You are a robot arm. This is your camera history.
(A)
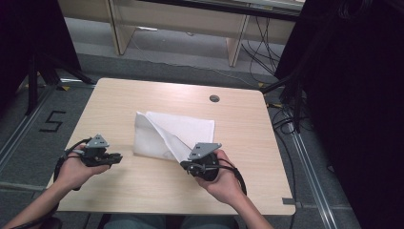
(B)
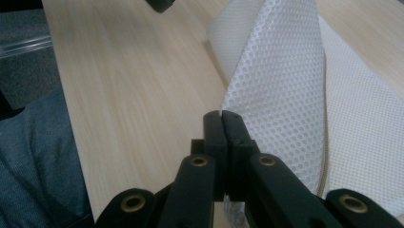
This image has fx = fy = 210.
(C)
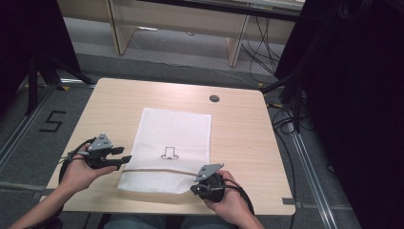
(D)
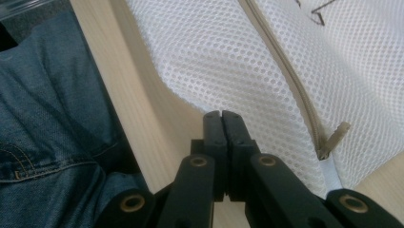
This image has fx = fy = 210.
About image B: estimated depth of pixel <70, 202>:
10 inches
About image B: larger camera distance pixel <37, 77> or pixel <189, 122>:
pixel <37, 77>
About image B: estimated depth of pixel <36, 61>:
47 inches
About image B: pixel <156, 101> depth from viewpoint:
10 inches
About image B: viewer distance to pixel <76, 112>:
9 inches
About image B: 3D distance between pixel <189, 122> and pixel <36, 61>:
55 inches
